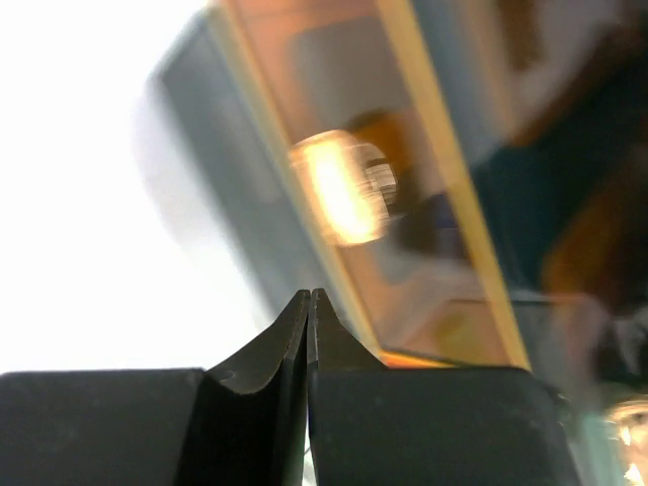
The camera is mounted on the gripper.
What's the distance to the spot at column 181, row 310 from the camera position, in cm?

21.2 centimetres

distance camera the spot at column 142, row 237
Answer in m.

0.201 metres

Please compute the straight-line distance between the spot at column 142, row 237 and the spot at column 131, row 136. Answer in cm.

5.1 centimetres

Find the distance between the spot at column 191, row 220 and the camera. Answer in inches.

8.6 inches

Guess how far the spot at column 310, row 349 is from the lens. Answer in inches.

3.5 inches

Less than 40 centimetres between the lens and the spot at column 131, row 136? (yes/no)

yes

